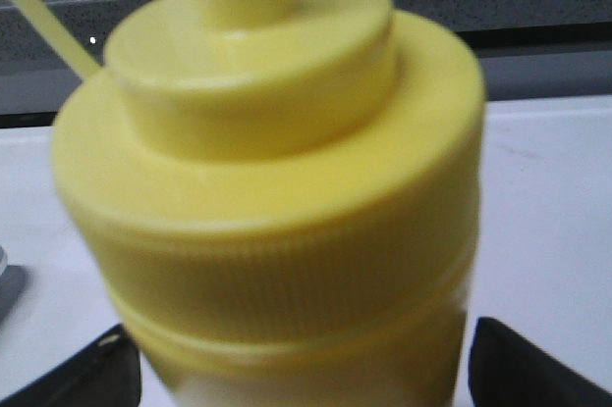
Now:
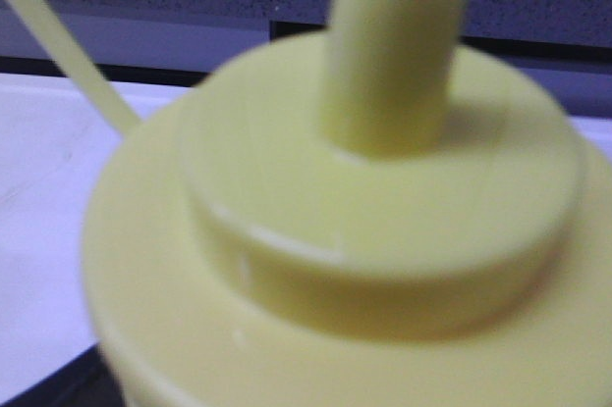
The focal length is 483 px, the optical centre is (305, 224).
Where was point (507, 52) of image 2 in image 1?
[509, 41]
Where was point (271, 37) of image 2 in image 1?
hidden
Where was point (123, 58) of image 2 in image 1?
hidden
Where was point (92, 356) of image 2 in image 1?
on the gripper
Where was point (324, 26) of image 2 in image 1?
hidden
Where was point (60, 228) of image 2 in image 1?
hidden
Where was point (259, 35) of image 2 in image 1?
hidden
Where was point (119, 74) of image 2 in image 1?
hidden
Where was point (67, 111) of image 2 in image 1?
hidden
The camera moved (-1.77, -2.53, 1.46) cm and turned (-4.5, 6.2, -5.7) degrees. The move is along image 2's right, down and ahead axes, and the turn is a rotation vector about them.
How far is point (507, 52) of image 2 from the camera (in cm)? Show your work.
Match in image 1: (509, 41)
Lens distortion: small
Corrected for the turn = (509, 41) rotated by (4.5, -6.2, 5.7) degrees = (474, 24)
Disparity in x = 474 - 507 = -33 px
Pixels from centre = 474 - 305 = 169 px
Depth = (focal length · move right - pixels from centre · move ahead) / disparity = (483 · (-1.77) - 169 · 1.46) / (-33) = (-854.91 - 246.74) / (-33) = -1101.65 / (-33) = 33.4 cm
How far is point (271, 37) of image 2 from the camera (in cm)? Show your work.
Match in image 1: hidden, so can't triangulate
Depth by eye ≈ 33.7 cm
